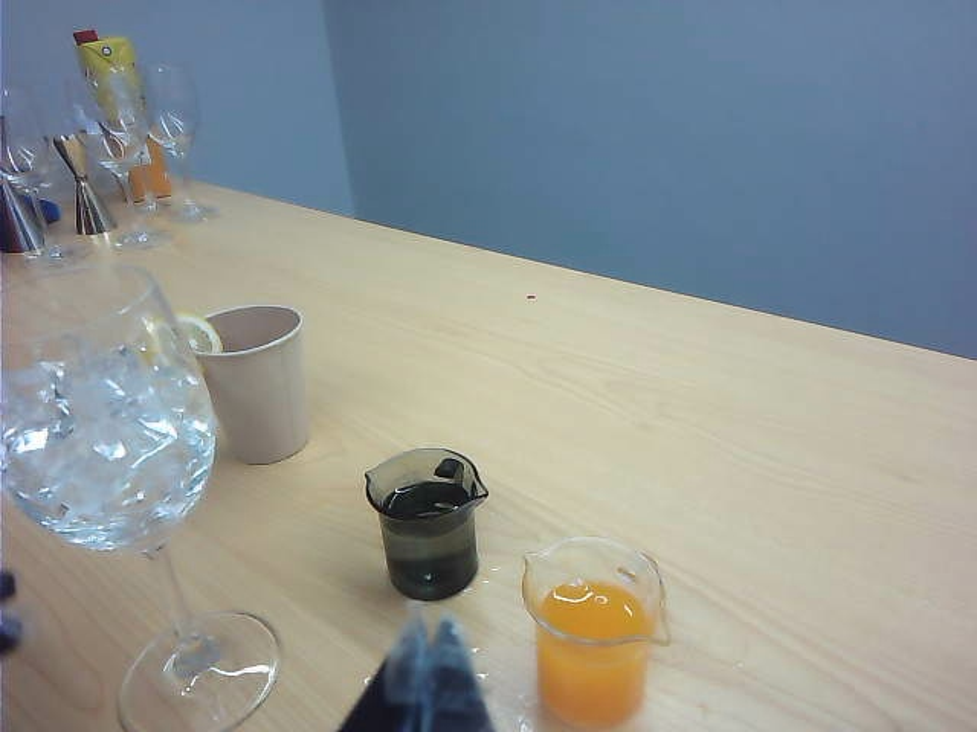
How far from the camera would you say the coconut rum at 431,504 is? The depth is 14.5 in.
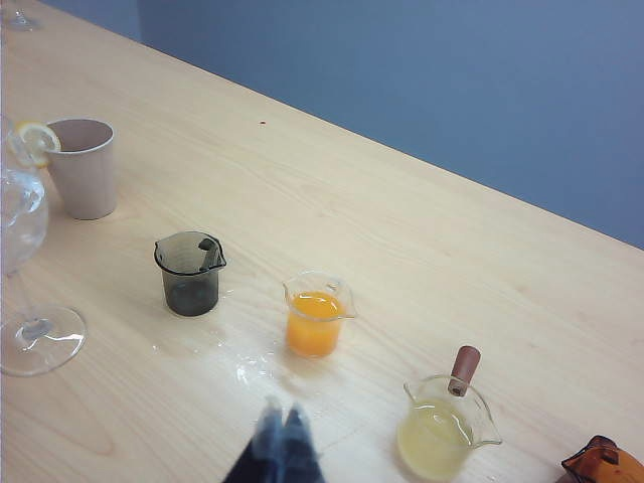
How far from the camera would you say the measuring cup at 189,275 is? The depth is 15.9 in.
